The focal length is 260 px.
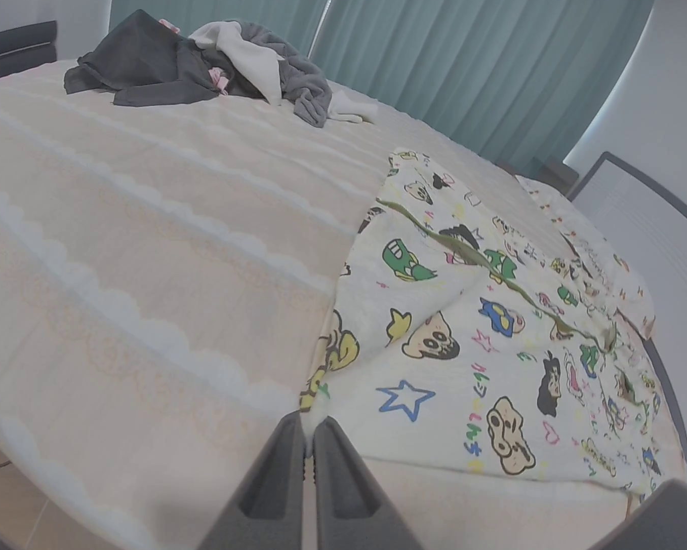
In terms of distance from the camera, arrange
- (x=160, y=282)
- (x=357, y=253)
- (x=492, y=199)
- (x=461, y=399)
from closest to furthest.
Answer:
(x=160, y=282) → (x=461, y=399) → (x=357, y=253) → (x=492, y=199)

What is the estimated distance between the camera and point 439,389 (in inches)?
5.25

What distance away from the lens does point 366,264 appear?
17.6 cm

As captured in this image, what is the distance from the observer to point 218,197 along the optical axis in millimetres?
177

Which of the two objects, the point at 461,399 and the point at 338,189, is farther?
the point at 338,189

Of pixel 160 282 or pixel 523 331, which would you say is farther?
pixel 523 331

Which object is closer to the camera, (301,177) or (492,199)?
(301,177)

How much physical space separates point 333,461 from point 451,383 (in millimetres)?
99

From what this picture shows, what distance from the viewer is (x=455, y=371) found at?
0.475 ft

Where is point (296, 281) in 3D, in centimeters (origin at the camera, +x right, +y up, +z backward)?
(-2.7, -0.4, -15.3)

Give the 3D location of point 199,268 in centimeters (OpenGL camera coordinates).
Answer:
(-7.8, 0.4, -13.0)

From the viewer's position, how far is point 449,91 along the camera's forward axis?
1.259 m

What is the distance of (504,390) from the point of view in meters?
0.158

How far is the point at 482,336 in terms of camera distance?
192mm

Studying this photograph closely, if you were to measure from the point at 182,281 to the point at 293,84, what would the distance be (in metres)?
0.490

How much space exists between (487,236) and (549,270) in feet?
0.671

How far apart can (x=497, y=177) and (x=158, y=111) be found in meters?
1.061

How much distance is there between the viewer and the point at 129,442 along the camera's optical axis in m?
0.066

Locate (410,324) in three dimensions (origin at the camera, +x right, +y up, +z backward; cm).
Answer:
(4.0, -2.9, -15.2)

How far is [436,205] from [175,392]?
0.994 feet

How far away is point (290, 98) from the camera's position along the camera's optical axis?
0.477 m

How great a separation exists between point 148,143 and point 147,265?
0.165 metres

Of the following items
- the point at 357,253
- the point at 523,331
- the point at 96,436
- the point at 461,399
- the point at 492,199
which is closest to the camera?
the point at 96,436
